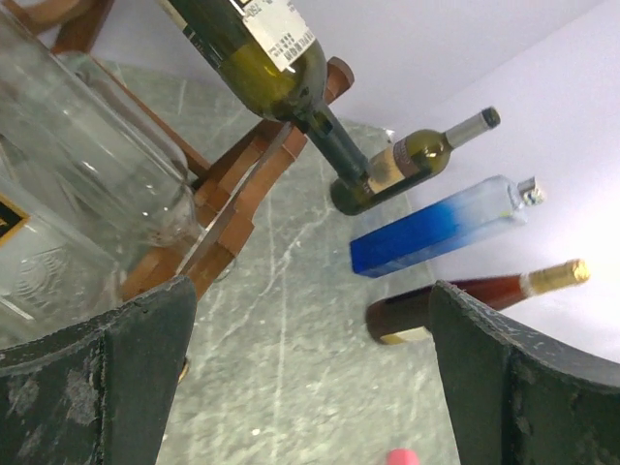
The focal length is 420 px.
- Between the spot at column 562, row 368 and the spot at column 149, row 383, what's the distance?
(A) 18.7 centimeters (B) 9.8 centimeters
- B
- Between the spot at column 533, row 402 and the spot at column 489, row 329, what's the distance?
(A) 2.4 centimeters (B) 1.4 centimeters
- A
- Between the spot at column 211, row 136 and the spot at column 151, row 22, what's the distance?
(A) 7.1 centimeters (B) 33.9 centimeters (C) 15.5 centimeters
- C
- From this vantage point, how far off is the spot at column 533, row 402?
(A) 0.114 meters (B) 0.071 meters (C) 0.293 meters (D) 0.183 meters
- B
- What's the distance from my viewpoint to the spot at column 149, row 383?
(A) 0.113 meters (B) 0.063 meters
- A
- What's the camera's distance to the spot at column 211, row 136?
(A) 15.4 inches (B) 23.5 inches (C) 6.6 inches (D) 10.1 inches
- B
